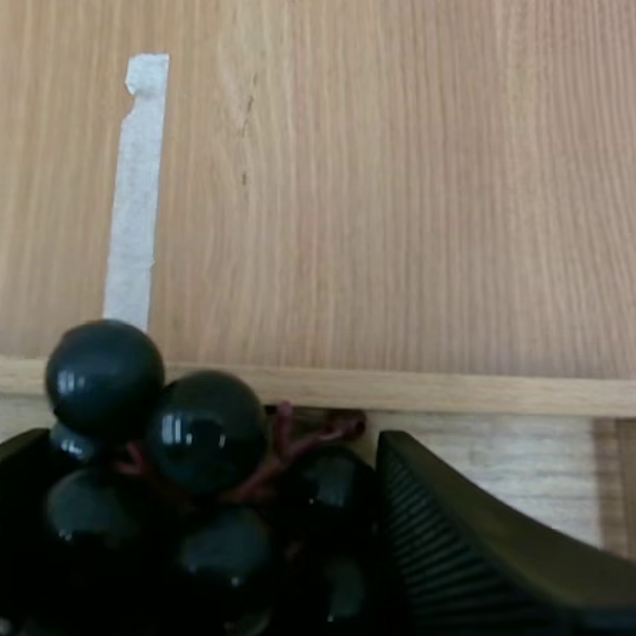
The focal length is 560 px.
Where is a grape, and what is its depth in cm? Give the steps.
Pixel: (106, 373)
Edges: (77, 430), (129, 325)
Size in pixels = sqrt((129 - 77)^2 + (430 - 325)^2) = 117 px
Physical size: about 1.9 cm
Depth = focal length * physical size / size in pixels = 560 * 1.9 / 117 = 9.1 cm
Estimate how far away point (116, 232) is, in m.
0.144
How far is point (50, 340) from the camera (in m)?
0.138
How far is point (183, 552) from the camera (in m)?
0.084
